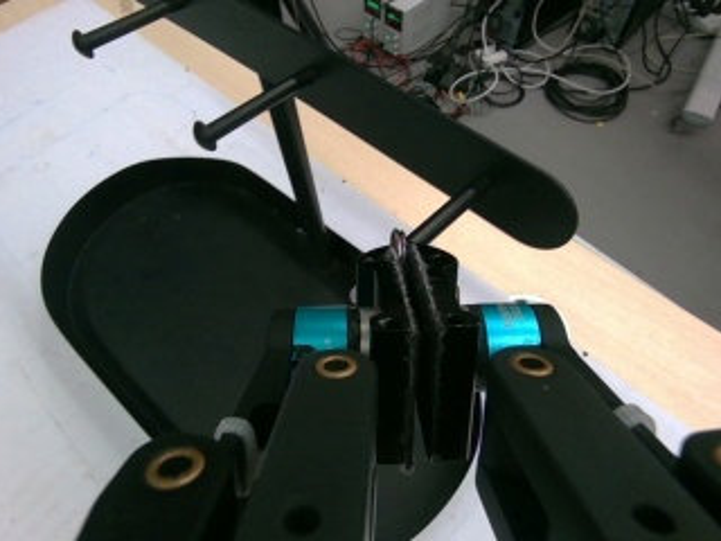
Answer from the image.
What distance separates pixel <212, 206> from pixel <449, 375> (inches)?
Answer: 11.9 inches
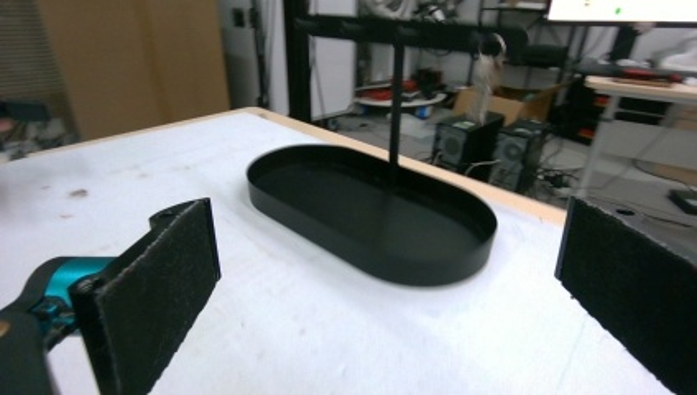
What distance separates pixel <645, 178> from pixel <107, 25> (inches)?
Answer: 114.4 inches
